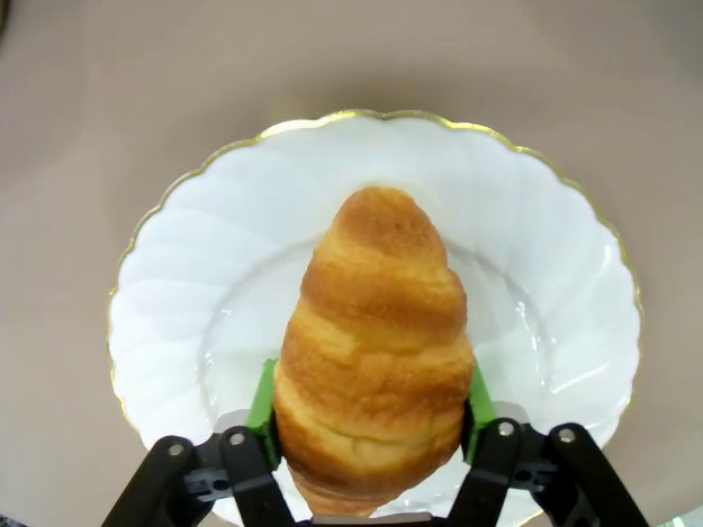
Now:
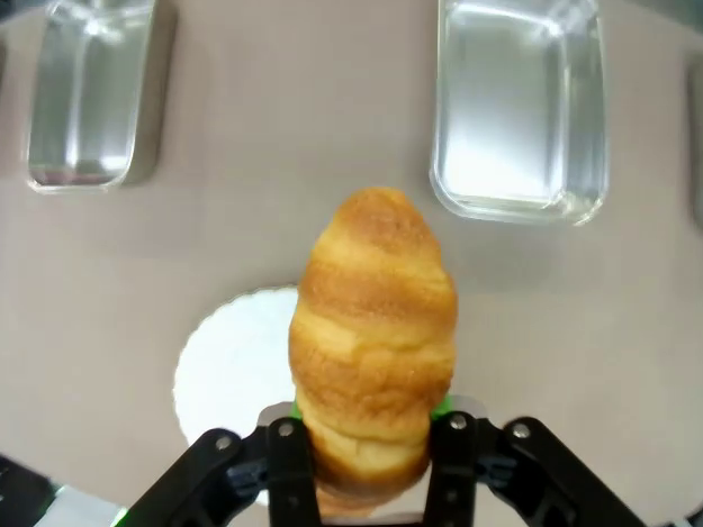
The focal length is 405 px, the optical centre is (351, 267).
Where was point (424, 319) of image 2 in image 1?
moved
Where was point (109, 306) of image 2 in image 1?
[0, 290]
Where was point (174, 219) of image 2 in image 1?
[43, 86]
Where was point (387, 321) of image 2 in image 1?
moved
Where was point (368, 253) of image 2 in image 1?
moved
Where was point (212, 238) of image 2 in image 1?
[107, 87]
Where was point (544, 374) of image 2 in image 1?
out of view
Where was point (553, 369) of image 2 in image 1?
out of view
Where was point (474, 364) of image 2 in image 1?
[695, 232]
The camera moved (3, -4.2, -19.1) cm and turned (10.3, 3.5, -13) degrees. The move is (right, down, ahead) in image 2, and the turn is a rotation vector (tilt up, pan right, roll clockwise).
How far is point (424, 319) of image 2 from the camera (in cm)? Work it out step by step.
Match in image 1: it moved, so can't triangulate
Depth by eye ≈ 9.8 cm
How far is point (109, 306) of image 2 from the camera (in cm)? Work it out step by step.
Match in image 1: (0, 290)
Lens distortion: too large to triangulate
Depth by eye ≈ 33.7 cm
